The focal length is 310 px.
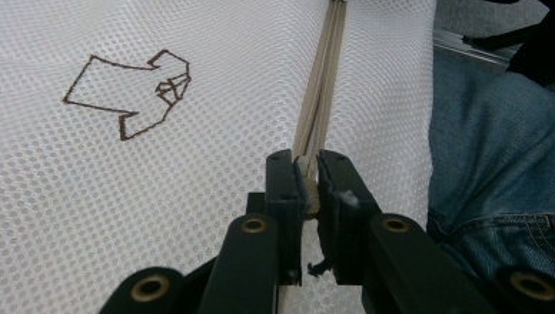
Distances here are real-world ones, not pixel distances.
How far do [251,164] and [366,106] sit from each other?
0.075m

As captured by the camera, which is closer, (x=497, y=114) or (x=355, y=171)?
(x=355, y=171)

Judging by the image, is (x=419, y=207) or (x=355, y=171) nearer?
(x=355, y=171)

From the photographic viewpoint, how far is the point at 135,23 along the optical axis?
0.195m

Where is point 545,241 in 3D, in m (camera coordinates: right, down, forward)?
(0.184, 0.058, 0.210)

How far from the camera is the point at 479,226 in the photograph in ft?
0.793

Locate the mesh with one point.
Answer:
(193, 219)

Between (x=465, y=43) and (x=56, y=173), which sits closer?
(x=56, y=173)

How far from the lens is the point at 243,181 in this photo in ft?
0.520

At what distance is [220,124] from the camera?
0.173 m

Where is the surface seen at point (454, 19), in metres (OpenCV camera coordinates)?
(0.691, -0.540, 1.194)

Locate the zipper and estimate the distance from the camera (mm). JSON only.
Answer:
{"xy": [321, 90], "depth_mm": 182}

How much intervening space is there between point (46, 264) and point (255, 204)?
0.109 meters

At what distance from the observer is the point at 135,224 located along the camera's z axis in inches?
5.76

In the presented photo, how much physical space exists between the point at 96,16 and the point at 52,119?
76 mm

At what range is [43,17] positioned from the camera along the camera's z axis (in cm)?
18.9

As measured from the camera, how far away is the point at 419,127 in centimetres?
18.2

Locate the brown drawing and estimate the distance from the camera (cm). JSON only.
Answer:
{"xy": [130, 90], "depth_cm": 17.6}

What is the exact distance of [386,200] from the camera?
16.2 centimetres

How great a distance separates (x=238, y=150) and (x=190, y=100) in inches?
1.65
